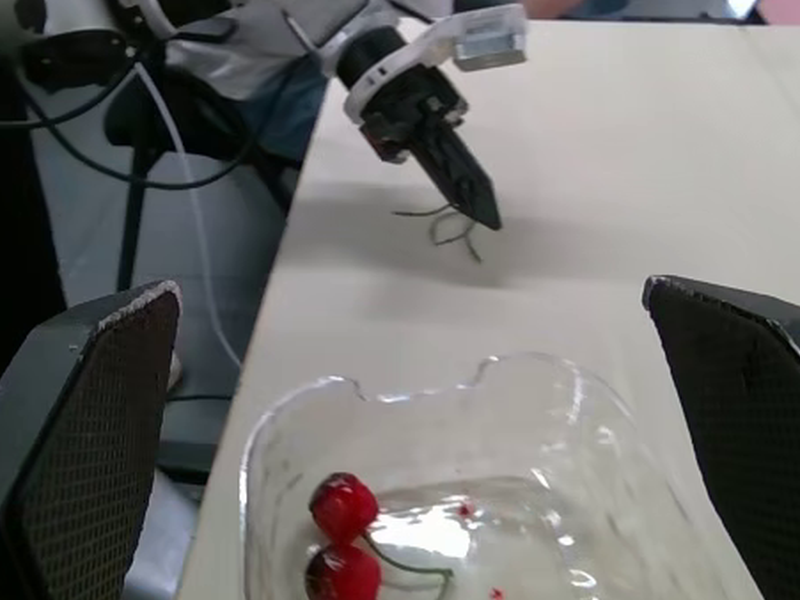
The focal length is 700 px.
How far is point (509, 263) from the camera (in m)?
0.441
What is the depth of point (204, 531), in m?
0.316
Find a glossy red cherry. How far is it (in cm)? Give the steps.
Pixel: (343, 506)
Edges: (321, 529), (365, 485)
Span in the image = sqrt((365 - 321)^2 + (529 - 485)^2) = 62 px
Physical span ≈ 2.6 cm
Distance = focal length * physical span / span in the image = 700 * 2.6 / 62 = 29.4 cm
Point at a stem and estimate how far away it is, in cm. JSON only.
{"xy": [442, 572], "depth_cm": 29.6}
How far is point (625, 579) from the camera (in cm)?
29.0
